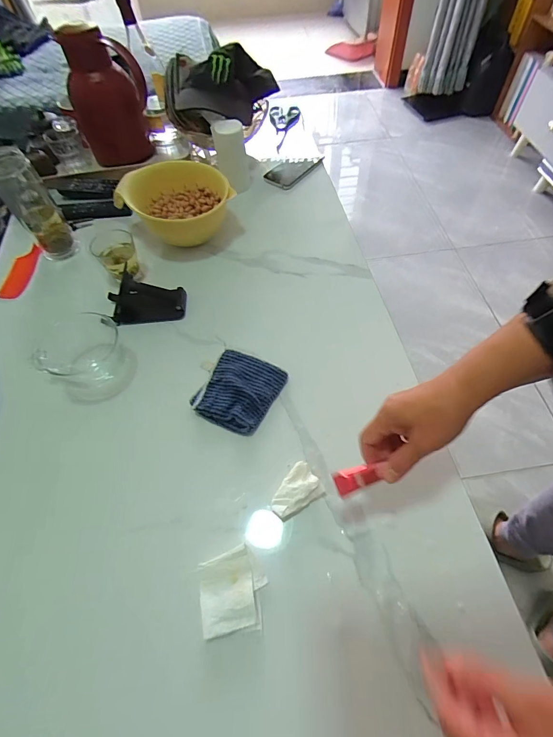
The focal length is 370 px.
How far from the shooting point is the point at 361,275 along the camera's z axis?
66.1cm

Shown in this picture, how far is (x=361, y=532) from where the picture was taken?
1.465 feet

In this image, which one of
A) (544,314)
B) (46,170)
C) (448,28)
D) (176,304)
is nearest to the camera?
(544,314)

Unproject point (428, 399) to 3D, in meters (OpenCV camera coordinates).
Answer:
(0.138, 0.028, 0.331)

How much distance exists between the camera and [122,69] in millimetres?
790

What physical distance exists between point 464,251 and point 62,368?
1.433 m

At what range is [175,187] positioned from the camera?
73.6 centimetres

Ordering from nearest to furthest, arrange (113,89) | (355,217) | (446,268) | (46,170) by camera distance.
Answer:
(113,89), (46,170), (446,268), (355,217)

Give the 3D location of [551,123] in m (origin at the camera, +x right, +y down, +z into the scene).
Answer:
(1.080, -0.960, 1.383)

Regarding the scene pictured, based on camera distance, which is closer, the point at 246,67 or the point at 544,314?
the point at 544,314

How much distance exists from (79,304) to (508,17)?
236.5cm

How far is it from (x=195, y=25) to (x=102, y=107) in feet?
3.980

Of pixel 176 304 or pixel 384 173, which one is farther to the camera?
pixel 384 173

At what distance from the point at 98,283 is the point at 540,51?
2.170 metres

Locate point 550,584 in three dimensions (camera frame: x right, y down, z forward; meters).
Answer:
(0.625, 0.491, 0.837)

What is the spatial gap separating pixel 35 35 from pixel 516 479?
243.8cm

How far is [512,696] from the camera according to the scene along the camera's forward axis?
23.7 centimetres

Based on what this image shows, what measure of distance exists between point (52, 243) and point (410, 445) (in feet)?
2.430

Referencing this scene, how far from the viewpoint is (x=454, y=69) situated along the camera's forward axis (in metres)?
1.868

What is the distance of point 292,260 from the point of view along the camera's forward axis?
0.687 meters

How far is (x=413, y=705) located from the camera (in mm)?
369

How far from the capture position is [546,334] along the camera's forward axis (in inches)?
11.19

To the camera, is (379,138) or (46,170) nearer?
(46,170)
